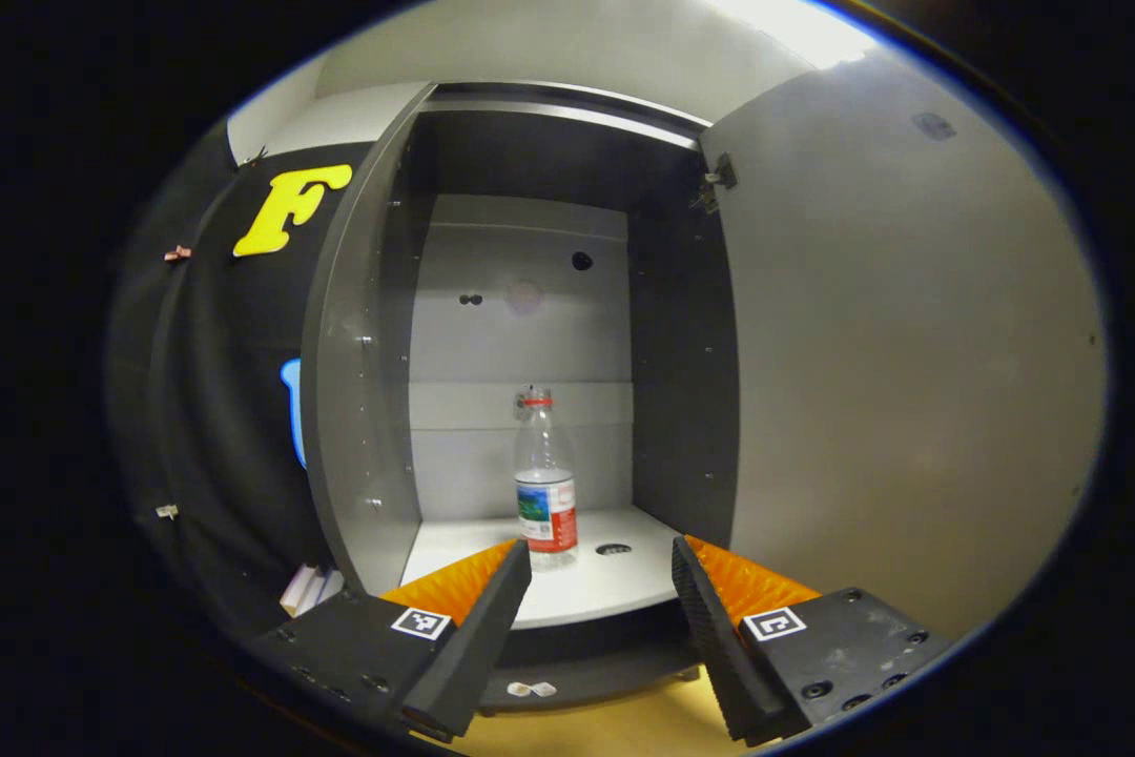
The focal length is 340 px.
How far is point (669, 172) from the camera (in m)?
0.403
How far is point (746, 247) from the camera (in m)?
0.287
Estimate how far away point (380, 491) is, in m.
0.273
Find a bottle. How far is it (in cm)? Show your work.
Location: (545, 474)
Edges: (514, 478), (573, 475)
Size in the image = sqrt((573 - 514)^2 + (478 - 475)^2) = 59 px
Physical size ≈ 6.2 cm
Distance from the camera = focal length * physical size / size in the image = 340 * 6.2 / 59 = 35.7 cm
